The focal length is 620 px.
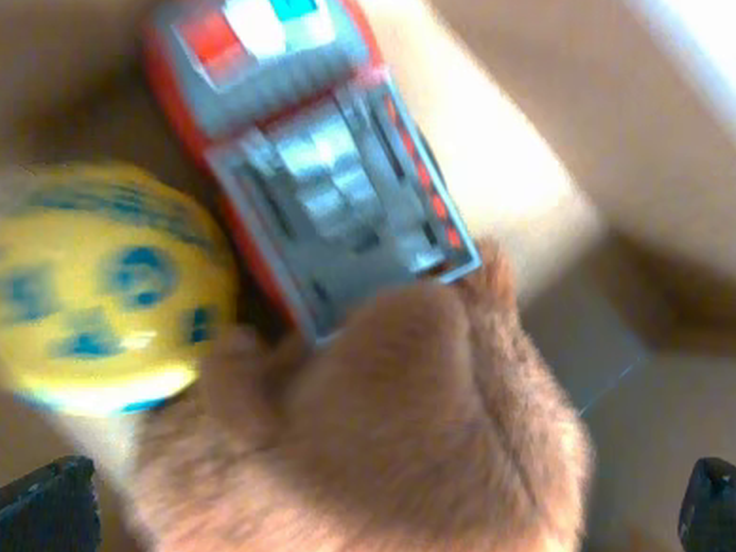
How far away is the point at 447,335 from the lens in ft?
0.431

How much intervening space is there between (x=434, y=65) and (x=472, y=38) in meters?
0.016

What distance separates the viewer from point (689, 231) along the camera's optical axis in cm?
17.1

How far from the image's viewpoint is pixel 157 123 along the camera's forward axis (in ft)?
0.644

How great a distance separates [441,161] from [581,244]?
57 mm

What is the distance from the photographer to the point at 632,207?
0.189 m

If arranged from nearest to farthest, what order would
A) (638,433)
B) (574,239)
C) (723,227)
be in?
(723,227) → (638,433) → (574,239)

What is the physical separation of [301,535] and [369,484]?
1.6cm

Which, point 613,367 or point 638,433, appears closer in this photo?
point 638,433

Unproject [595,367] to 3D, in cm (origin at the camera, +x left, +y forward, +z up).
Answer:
(-7.9, 21.3, -3.2)

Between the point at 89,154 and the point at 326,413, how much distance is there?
123 mm

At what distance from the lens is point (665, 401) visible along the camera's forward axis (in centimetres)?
19.0

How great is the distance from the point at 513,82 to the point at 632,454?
4.73 inches

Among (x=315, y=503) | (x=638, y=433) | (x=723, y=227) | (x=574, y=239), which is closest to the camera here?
(x=315, y=503)

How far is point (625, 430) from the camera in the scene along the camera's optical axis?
0.634 ft

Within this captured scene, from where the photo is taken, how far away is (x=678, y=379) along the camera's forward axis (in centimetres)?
19.4

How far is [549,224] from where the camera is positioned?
21.0 cm

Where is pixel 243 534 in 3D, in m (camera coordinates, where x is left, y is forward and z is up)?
(0.025, 0.125, -0.052)

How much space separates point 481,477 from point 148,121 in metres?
0.147

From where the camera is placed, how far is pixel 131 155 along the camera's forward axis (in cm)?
19.7

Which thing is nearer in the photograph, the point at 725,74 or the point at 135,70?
the point at 725,74

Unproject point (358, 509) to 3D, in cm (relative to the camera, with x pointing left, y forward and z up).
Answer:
(0.2, 12.2, -4.6)

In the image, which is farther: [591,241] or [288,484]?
[591,241]
